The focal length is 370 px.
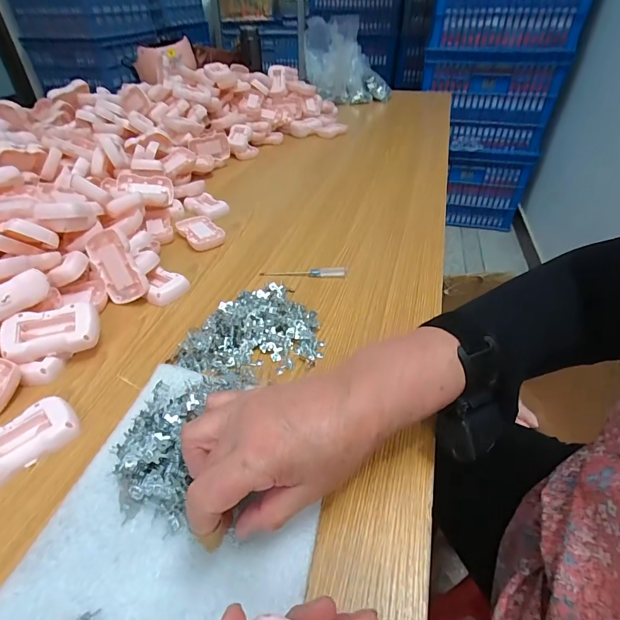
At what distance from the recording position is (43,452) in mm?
311

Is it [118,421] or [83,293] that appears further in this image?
[83,293]

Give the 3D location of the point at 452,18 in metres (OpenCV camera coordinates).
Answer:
(0.548, -1.119, 1.438)

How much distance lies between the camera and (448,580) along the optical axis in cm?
88.2

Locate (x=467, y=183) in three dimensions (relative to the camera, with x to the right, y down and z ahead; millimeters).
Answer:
(841, -676, 2008)

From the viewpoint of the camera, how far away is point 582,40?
1529 mm

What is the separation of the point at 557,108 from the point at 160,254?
182.9 cm

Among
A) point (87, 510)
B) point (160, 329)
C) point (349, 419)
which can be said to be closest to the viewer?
point (349, 419)

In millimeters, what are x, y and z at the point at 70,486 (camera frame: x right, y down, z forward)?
(-185, 137, 289)

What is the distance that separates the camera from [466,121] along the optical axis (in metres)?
1.747

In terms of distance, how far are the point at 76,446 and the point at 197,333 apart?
15.1 centimetres

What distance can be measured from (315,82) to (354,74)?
0.266 meters

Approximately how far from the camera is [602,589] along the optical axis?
0.741 feet

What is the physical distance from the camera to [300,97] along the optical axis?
1087 mm

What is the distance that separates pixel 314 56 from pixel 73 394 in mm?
1388

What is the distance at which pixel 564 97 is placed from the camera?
5.386 ft

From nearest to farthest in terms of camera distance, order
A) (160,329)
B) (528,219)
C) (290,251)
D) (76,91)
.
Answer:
(160,329)
(290,251)
(76,91)
(528,219)

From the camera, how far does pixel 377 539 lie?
0.874ft

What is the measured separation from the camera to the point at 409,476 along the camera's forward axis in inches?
11.85

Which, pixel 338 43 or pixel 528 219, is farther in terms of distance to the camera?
pixel 528 219

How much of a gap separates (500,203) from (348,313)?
199.3cm

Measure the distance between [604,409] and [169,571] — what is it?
106.7 cm

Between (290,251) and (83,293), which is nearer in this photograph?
(83,293)
